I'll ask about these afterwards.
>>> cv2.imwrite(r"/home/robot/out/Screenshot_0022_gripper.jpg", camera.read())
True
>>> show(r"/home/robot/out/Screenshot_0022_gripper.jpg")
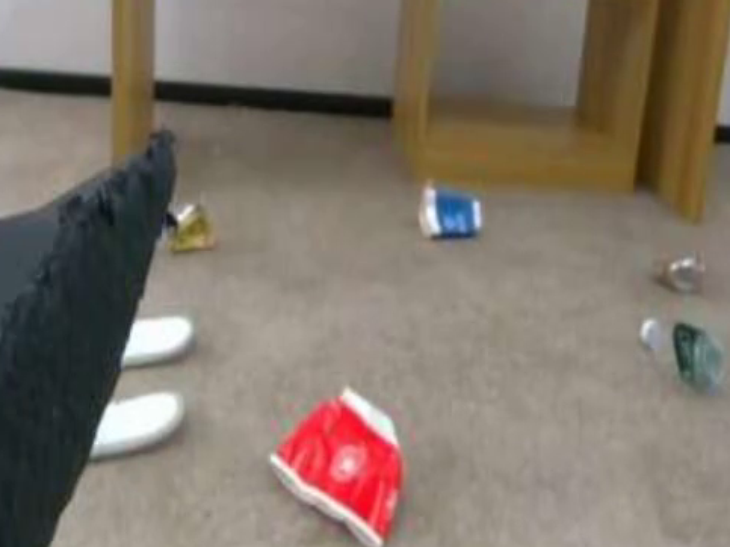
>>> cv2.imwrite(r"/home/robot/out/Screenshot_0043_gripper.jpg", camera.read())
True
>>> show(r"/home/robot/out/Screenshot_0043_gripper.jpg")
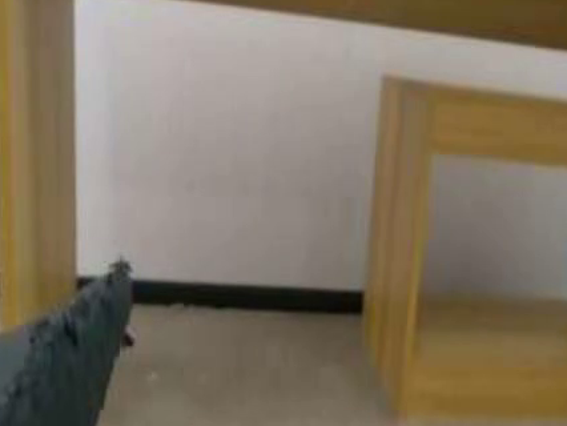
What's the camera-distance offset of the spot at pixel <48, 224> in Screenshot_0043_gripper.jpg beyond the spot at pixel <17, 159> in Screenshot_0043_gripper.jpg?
It's 17 cm farther away.

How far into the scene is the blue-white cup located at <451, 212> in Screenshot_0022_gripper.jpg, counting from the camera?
Roughly 147 cm from the viewpoint.

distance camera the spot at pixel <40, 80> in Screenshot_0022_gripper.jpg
202 cm, roughly.

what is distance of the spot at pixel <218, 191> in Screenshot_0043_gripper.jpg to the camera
Approximately 160 cm.

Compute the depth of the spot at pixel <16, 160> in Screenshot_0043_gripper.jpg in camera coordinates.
It's roughly 96 cm from the lens.

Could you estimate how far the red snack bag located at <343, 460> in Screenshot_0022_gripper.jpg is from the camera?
84 cm, roughly.

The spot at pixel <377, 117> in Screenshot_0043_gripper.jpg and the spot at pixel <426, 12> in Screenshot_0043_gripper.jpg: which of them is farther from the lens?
The spot at pixel <377, 117> in Screenshot_0043_gripper.jpg is deeper.

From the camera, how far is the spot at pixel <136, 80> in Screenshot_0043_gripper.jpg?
Roughly 156 cm from the viewpoint.

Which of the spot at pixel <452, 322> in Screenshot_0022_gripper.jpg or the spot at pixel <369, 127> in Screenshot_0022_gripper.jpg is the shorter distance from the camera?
The spot at pixel <452, 322> in Screenshot_0022_gripper.jpg is closest.

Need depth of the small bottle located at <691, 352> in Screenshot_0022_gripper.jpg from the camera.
It's 107 cm away.

